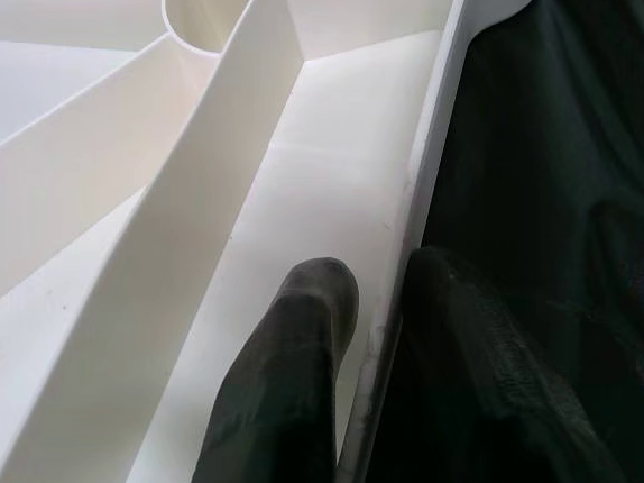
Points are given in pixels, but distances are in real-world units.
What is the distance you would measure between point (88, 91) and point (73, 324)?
0.290 feet

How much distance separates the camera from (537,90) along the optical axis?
141mm

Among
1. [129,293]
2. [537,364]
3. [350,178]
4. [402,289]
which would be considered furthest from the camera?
[350,178]

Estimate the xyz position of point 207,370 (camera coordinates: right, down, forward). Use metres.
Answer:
(-0.033, 0.037, 0.130)

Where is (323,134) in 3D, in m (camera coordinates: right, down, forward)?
(0.001, -0.039, 0.166)

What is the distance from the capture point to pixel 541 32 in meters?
0.151

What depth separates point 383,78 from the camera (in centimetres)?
16.9

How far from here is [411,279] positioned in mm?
88

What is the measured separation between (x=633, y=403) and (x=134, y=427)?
0.119 metres

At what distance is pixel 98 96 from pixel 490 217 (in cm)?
13.2

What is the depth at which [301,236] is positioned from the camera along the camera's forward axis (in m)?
0.148

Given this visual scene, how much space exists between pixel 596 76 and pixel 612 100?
0.034 ft

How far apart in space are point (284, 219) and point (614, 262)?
3.78 inches

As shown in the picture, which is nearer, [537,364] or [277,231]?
[537,364]

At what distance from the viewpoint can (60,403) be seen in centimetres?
9.4

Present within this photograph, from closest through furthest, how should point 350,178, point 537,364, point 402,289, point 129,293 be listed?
point 537,364 < point 402,289 < point 129,293 < point 350,178

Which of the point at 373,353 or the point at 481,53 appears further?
the point at 481,53

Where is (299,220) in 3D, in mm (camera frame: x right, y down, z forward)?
(-8, -7, 151)

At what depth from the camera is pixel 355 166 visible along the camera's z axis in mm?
153

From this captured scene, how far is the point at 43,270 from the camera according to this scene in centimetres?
16.6

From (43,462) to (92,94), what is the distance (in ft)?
0.371

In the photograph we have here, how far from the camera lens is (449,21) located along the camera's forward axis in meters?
0.113

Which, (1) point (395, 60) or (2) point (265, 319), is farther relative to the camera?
(1) point (395, 60)
